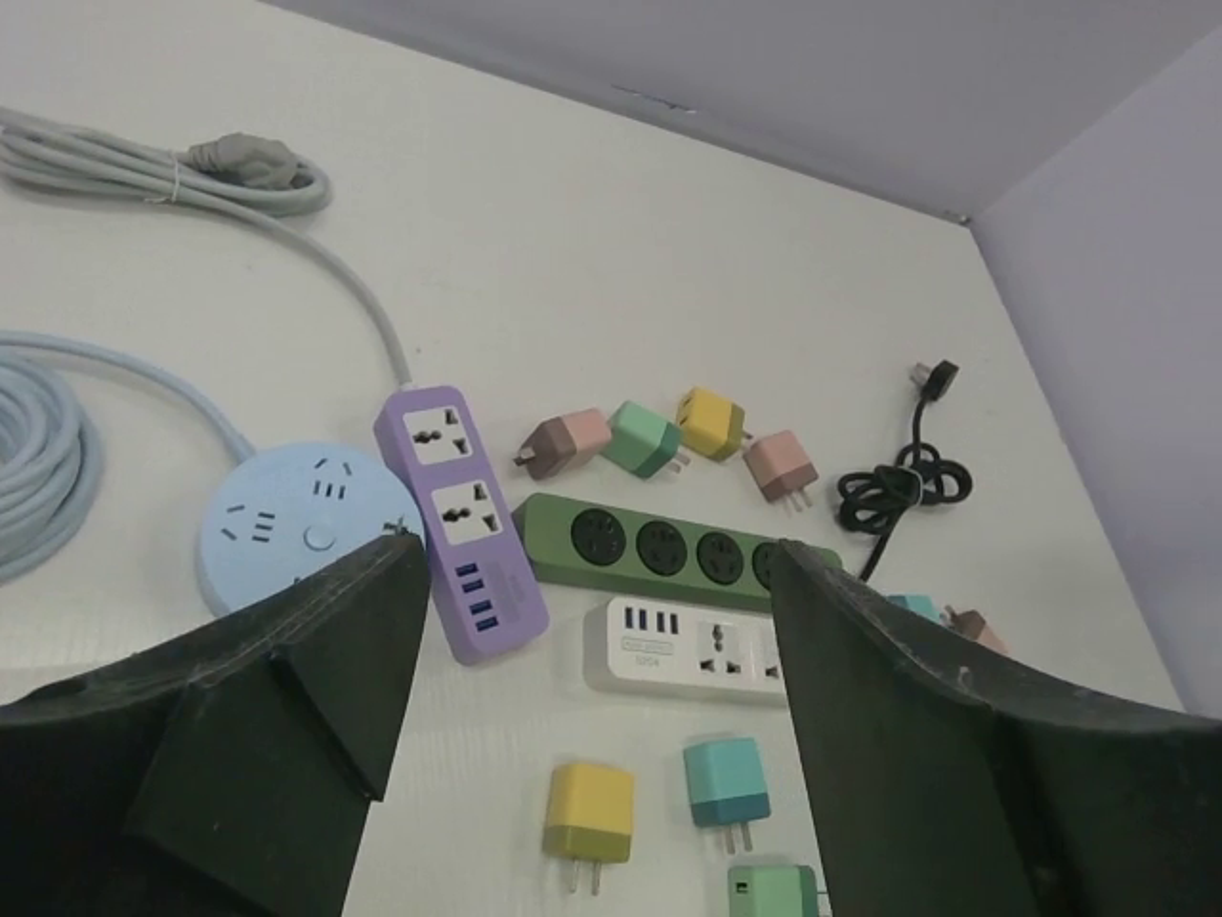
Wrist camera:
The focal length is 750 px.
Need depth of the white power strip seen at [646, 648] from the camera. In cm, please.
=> 43.8 cm
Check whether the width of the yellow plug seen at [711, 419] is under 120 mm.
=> yes
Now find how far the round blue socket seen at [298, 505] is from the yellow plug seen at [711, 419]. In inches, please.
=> 11.5 in
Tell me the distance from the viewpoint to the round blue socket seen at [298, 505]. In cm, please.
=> 37.8 cm
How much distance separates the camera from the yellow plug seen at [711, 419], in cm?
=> 55.0 cm
